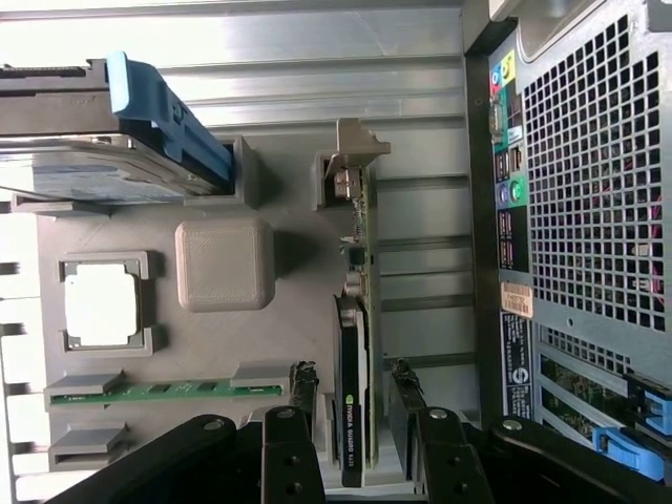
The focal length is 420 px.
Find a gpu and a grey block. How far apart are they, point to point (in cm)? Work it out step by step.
Gpu: pixel (354, 347), depth ≈ 19.4 cm
Grey block: pixel (225, 263), depth ≈ 12.7 cm
Difference across the image ≈ 5.9 cm
Depth difference = 19.4 − 12.7 = 6.7 cm
Distance = √(difference across the image² + depth difference²) = √(5.9² + 6.7²) = 8.9 cm
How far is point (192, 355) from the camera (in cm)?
26.7
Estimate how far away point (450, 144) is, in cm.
27.4
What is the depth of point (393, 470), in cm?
28.1
